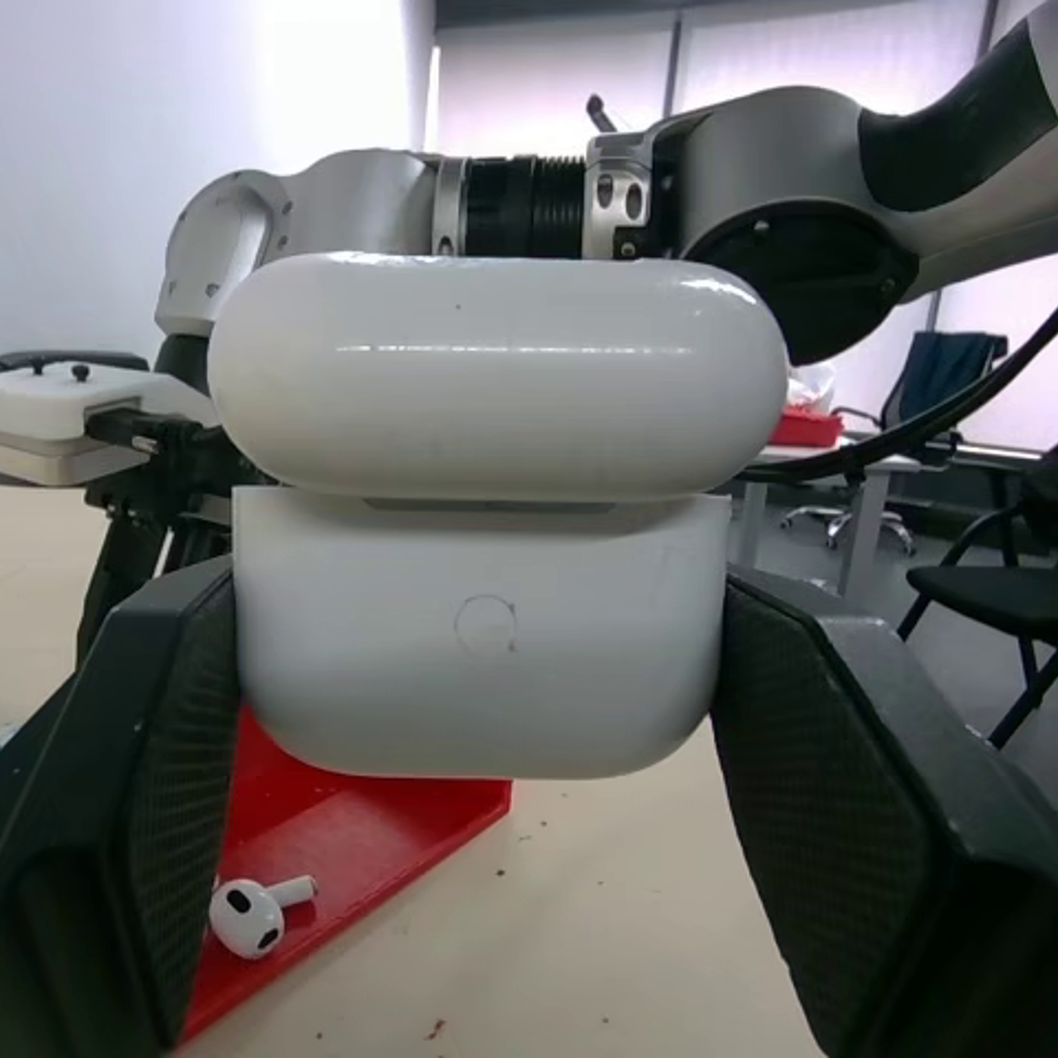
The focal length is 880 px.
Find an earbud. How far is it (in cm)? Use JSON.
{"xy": [245, 920], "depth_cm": 19.6}
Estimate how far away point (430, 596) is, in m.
0.08
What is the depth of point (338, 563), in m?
0.09
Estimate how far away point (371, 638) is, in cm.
8.4
